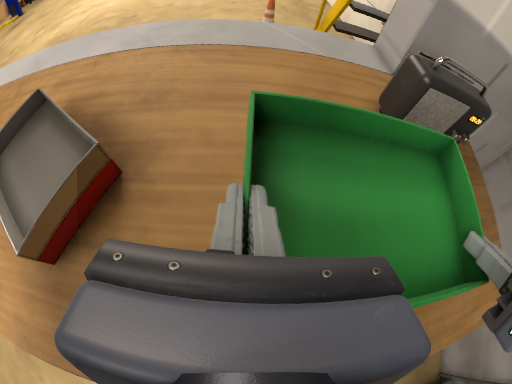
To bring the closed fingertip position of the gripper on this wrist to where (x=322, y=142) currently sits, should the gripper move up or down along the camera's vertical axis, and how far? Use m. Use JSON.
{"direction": "up", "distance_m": 0.052}

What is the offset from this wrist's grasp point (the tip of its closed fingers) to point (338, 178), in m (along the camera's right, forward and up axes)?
(0.083, 0.037, 0.016)

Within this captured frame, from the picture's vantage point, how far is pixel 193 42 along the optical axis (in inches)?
17.28

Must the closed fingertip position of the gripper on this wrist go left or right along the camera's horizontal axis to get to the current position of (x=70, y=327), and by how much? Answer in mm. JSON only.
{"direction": "left", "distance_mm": 40}

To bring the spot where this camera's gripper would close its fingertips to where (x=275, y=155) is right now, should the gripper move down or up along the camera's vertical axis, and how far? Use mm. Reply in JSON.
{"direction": "up", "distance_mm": 36}

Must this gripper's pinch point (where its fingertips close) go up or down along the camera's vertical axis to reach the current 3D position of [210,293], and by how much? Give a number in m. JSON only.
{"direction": "down", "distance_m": 0.026}

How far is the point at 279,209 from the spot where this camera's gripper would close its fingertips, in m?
0.03

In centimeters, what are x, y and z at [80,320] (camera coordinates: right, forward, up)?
(-4.6, 4.0, -3.4)

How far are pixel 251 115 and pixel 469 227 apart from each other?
267 mm

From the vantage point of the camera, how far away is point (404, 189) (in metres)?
0.21

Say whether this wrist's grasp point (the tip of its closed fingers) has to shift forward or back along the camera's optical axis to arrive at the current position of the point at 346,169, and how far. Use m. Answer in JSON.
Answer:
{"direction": "forward", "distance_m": 0.043}

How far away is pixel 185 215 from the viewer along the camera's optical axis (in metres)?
0.28

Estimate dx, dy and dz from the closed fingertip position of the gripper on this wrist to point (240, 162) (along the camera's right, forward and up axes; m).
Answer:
(-0.015, 0.160, 0.045)

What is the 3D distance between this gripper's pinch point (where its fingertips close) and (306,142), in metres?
0.09

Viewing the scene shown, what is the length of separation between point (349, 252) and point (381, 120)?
0.14 m

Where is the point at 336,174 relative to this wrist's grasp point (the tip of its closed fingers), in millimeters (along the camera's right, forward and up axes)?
(82, 39, 20)

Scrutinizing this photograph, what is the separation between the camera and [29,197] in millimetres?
217

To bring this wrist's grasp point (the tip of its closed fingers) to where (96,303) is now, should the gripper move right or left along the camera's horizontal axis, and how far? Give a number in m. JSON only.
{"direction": "left", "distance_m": 0.037}

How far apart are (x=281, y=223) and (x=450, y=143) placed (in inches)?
9.74

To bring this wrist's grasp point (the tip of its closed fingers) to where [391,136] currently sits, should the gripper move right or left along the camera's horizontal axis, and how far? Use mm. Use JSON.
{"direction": "right", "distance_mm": 161}
